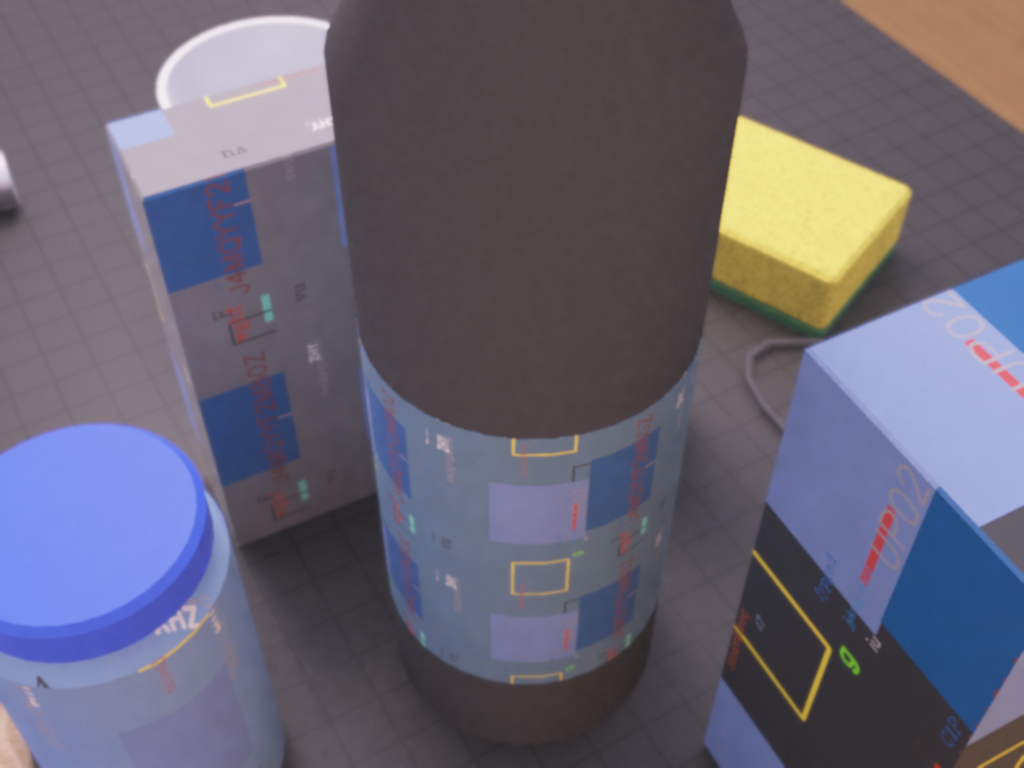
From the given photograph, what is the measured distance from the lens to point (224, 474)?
1.393 ft

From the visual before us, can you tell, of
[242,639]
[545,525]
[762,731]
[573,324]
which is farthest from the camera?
[762,731]

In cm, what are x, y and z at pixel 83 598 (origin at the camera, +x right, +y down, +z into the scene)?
(-9.8, 4.9, 28.7)

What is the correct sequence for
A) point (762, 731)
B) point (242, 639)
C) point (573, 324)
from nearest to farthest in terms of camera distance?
point (573, 324) < point (242, 639) < point (762, 731)

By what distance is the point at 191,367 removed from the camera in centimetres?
38.4

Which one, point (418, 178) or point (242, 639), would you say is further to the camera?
point (242, 639)

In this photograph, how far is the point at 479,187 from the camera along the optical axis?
0.775ft

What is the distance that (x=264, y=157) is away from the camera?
0.346 meters

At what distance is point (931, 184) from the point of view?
1.953 feet

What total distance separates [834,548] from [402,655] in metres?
0.178

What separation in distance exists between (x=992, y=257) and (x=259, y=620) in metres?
0.356

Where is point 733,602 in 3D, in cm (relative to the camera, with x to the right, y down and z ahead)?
(7.8, 7.7, 44.1)

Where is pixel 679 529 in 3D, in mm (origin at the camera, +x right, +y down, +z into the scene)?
(62, 54, 462)

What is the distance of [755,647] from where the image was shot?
343 mm

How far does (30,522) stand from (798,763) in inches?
8.33

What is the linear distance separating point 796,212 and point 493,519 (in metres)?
0.267

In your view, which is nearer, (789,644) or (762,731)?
(789,644)

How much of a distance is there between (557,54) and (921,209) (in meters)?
0.403

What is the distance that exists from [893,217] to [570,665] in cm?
26.4

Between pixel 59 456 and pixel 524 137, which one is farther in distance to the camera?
pixel 59 456

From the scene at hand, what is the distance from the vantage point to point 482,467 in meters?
0.300

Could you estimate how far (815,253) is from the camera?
0.509m

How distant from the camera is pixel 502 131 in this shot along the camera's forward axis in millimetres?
230
